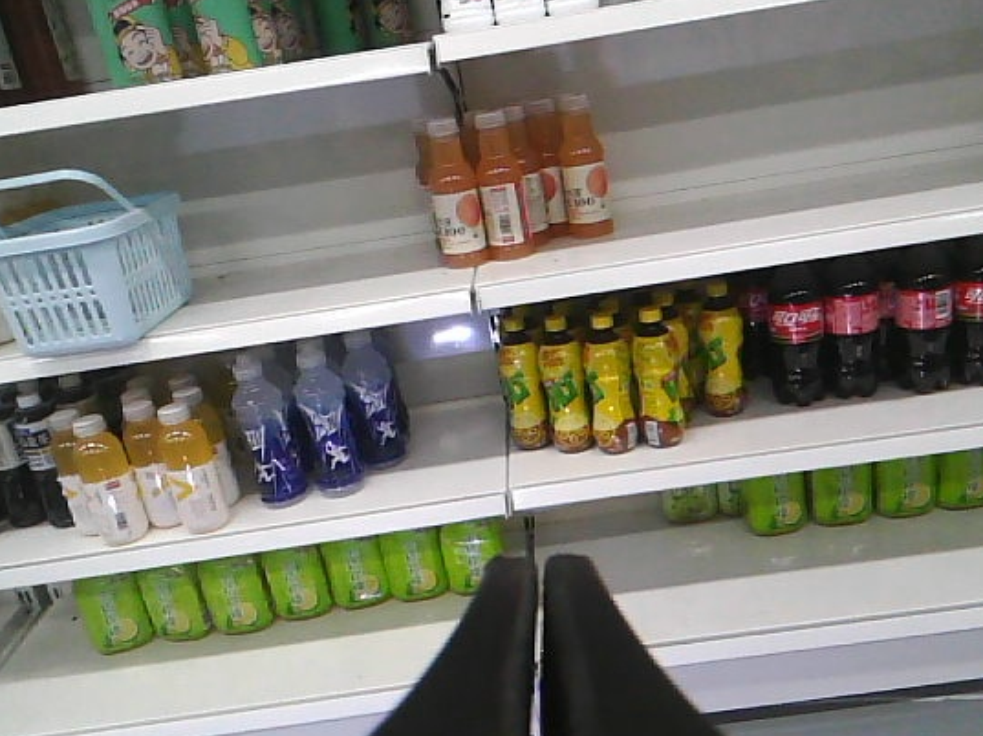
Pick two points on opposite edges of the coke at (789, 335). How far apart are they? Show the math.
Actual size: about 7.3 cm
Edges: (771, 335), (822, 335)
Apparent size = 822 - 771 = 51 px
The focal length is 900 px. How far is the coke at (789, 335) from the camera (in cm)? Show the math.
Depth = focal length * actual size / apparent size = 900 * 7.3 / 51 = 128.8 cm
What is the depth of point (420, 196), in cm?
145.3
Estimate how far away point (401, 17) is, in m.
1.28
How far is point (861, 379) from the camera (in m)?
1.35
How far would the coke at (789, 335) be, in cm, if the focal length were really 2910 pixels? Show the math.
Depth = focal length * actual size / apparent size = 2910 * 7.3 / 51 = 416.5 cm
